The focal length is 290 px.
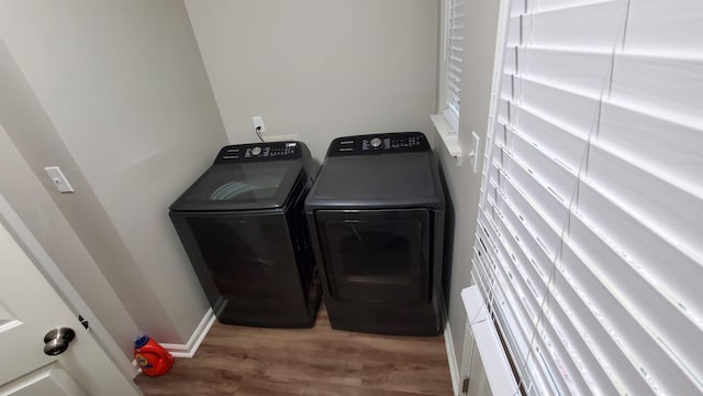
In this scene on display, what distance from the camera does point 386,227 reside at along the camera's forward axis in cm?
131

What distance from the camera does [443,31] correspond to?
1522 millimetres

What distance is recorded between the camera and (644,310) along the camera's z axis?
0.33m

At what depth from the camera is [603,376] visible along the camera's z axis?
40 centimetres

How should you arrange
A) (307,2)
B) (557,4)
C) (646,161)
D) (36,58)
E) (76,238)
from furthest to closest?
(307,2) → (76,238) → (36,58) → (557,4) → (646,161)

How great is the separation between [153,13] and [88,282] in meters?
1.38

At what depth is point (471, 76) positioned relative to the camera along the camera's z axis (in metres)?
0.92

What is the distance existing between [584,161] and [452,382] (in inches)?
56.2

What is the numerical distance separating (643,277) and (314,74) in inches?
71.7

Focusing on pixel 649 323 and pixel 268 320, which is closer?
pixel 649 323

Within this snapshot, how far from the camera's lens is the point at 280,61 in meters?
1.81

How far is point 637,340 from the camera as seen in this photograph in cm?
34

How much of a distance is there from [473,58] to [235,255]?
1.41m

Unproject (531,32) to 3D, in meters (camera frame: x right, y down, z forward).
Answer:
(0.32, -0.29, 0.51)

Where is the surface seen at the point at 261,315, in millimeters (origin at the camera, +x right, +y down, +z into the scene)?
(-554, 724, 1783)

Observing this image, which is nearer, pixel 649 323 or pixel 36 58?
pixel 649 323

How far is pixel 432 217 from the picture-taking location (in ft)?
4.12

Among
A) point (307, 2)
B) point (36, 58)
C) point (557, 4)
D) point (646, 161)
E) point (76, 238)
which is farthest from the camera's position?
point (307, 2)

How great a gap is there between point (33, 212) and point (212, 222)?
0.65 m

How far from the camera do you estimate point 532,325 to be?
0.58 metres

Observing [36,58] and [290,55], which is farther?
[290,55]

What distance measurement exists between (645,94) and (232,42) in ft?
6.61

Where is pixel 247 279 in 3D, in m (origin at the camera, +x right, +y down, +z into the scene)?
(-0.59, 0.47, 1.64)
